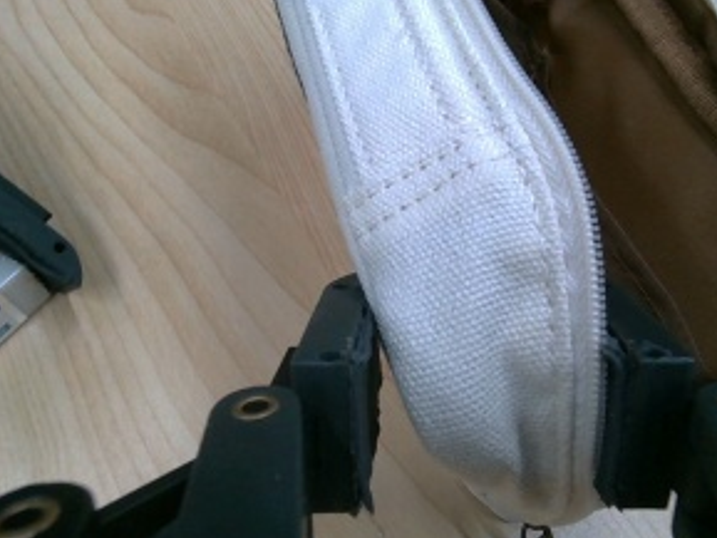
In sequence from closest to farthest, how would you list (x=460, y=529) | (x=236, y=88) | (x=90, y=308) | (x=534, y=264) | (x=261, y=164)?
(x=534, y=264), (x=460, y=529), (x=90, y=308), (x=261, y=164), (x=236, y=88)

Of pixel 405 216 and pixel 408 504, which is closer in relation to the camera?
pixel 405 216

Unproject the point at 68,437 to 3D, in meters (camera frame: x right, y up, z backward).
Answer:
(-0.078, -0.046, -0.156)

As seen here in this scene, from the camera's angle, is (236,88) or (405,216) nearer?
(405,216)

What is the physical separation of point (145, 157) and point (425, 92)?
0.520 feet

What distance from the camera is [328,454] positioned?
0.248 ft

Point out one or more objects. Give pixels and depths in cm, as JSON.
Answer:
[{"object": "white cloth pencil case", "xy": [482, 226], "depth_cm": 7.2}]

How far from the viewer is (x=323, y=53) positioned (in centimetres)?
8.7

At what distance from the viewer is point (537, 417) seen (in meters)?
0.075

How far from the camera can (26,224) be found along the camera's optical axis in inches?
6.44

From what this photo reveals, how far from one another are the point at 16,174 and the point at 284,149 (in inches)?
3.60

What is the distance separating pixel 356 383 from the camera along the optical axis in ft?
0.243

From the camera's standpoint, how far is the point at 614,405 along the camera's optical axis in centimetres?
7.2

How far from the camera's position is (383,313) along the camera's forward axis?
83 millimetres

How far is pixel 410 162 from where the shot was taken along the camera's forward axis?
0.256ft

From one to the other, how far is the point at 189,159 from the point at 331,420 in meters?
0.159

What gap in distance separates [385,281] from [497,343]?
19 mm

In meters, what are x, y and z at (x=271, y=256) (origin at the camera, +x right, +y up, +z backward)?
(-0.029, 0.004, -0.189)
